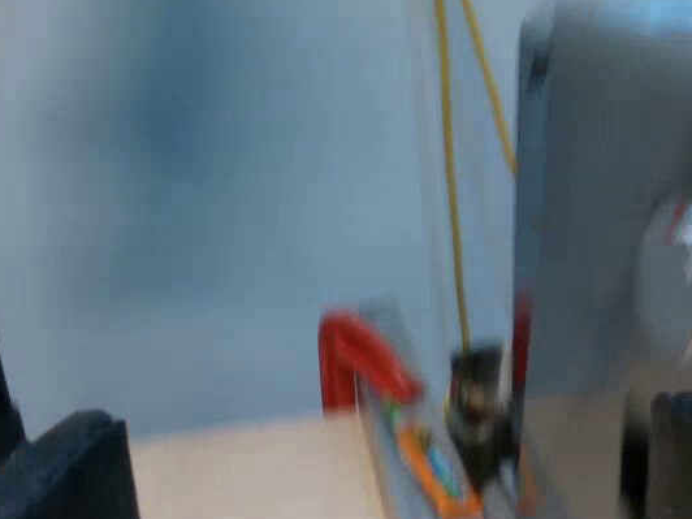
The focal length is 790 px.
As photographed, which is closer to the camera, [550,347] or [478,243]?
[550,347]

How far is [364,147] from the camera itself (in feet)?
3.412

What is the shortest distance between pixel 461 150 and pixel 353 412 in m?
0.499

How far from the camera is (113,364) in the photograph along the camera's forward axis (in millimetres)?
1131

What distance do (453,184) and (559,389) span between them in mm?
728

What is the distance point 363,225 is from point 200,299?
9.80 inches

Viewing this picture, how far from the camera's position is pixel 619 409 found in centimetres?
29.2

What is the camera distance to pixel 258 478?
0.596 m

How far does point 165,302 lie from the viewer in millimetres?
1101

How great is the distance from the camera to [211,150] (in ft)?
3.349

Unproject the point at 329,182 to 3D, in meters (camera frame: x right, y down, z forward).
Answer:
(-0.022, -0.102, 1.055)

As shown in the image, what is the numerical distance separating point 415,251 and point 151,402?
0.444 metres

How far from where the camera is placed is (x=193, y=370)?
3.760ft

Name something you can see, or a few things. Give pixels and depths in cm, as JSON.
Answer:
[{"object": "red clamp", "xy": [357, 355], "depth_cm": 62.1}, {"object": "worktop", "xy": [243, 488], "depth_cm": 58.6}]

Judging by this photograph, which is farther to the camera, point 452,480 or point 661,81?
point 452,480

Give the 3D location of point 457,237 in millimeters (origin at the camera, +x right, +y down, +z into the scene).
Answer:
(154, -31, 1091)

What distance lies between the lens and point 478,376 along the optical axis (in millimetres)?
546
